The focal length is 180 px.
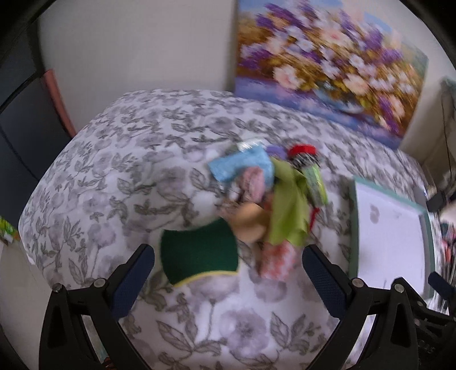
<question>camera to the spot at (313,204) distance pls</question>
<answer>About 9.4 in.</answer>
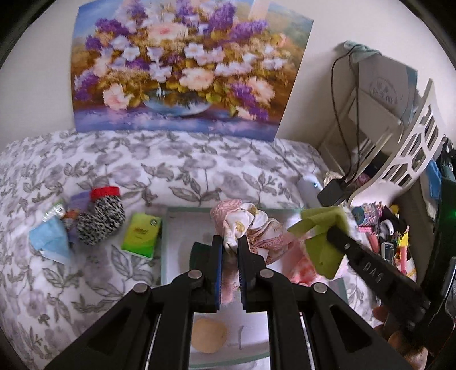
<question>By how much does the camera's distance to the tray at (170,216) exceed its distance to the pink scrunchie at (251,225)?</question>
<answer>Depth difference is 5.5 in.</answer>
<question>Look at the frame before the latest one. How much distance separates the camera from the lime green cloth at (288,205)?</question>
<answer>It's about 7.1 in away.</answer>
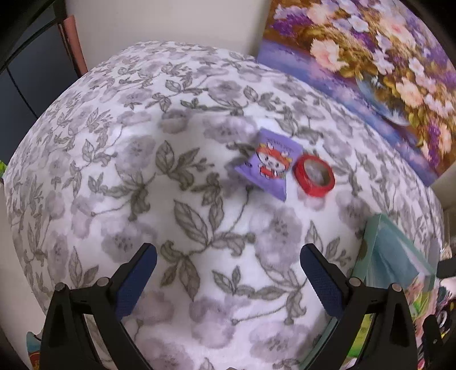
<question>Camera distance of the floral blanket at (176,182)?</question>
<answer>About 7.7 in from the camera.</answer>
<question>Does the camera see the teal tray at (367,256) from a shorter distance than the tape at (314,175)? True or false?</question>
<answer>true</answer>
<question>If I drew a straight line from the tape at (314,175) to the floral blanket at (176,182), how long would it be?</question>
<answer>Close to 6.9 in.</answer>
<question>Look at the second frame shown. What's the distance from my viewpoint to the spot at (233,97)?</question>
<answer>Its depth is about 14.9 in.</answer>
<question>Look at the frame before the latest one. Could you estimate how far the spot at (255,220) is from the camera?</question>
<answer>That's 5.3 in.</answer>
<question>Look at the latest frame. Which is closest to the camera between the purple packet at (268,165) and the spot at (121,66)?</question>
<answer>The purple packet at (268,165) is closer to the camera.</answer>
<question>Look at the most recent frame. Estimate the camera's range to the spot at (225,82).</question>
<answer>Depth: 11.1 in.</answer>
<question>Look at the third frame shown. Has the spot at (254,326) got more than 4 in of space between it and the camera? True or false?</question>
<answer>true</answer>
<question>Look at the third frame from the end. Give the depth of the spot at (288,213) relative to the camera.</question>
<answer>Roughly 6.8 in.</answer>
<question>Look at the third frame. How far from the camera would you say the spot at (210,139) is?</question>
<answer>Its depth is about 8.8 in.</answer>
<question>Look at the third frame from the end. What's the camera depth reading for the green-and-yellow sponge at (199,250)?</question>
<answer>7.8 in, roughly.</answer>
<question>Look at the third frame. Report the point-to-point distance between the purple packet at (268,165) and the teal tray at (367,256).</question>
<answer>Around 6.5 in, point to point.</answer>
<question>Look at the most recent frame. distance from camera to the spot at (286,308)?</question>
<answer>The depth is 5.9 in.</answer>
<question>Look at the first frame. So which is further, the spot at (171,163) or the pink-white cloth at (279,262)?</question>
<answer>The spot at (171,163) is deeper.</answer>
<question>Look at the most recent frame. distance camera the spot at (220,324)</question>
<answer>The camera is 5.6 in from the spot at (220,324).</answer>
